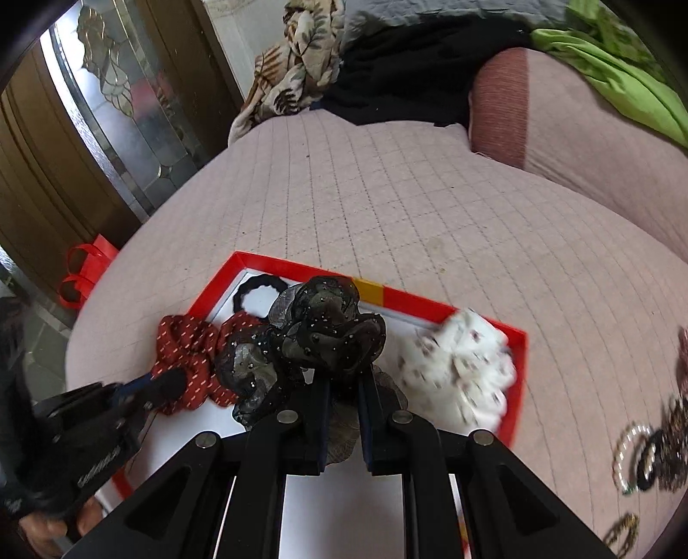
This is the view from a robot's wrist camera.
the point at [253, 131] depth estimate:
529 mm
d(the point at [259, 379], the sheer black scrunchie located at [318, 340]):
33 mm
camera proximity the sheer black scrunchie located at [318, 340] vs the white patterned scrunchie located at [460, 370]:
The sheer black scrunchie
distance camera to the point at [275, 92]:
466 mm
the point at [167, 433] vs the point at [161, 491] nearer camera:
The point at [161, 491]
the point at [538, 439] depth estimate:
126 mm
